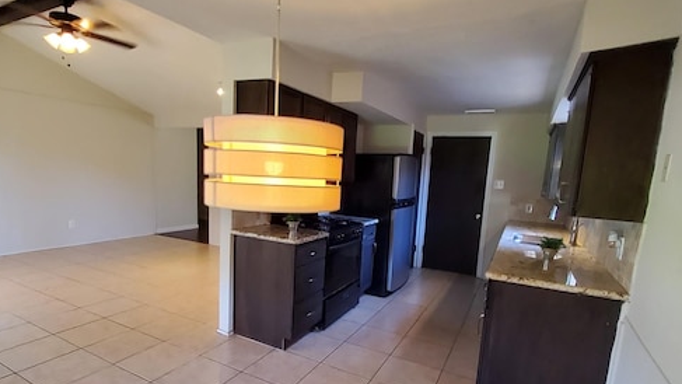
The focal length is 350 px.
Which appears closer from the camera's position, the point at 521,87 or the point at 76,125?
the point at 521,87

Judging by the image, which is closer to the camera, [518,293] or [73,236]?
[518,293]

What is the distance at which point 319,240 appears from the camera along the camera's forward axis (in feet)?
9.78

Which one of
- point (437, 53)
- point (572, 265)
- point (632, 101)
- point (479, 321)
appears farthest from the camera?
point (479, 321)

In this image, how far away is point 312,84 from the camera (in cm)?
324

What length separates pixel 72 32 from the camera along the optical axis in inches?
138

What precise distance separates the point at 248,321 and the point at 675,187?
9.10 ft

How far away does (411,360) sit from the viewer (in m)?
2.72

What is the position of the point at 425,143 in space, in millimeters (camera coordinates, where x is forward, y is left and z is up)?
(5556, -1272, 724)

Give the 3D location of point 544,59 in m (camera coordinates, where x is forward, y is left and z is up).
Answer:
(2.89, -1.57, 1.02)

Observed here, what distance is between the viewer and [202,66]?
4460mm

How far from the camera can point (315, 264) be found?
2953 millimetres

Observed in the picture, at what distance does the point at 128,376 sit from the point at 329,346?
4.87 ft

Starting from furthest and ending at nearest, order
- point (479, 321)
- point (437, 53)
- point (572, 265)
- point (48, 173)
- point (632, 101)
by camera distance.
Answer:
point (48, 173), point (479, 321), point (437, 53), point (572, 265), point (632, 101)

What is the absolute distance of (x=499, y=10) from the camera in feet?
6.96

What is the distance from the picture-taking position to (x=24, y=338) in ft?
8.65

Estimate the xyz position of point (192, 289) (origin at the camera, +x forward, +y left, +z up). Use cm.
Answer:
(398, 175, -114)

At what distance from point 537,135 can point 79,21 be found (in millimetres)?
5477

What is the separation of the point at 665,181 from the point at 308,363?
7.68 feet

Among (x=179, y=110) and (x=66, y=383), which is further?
(x=179, y=110)

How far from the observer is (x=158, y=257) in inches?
209

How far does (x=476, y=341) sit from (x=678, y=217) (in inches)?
82.8

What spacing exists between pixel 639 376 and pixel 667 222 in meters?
0.66
